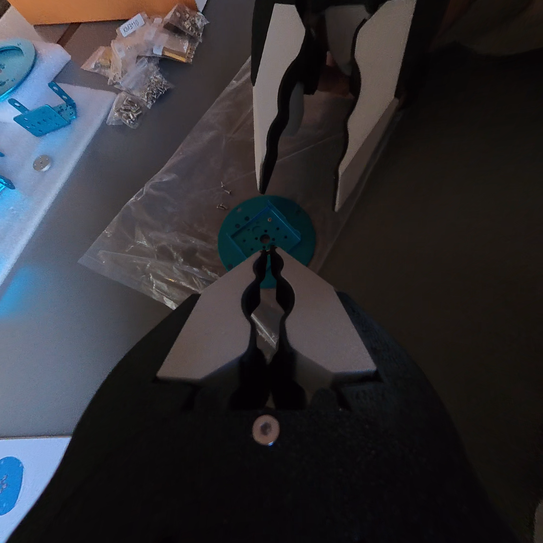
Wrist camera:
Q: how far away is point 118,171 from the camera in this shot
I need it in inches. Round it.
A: 9 inches
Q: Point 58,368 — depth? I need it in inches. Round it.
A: 7 inches
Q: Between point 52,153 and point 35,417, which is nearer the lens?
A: point 35,417
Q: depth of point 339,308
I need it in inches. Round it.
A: 3 inches
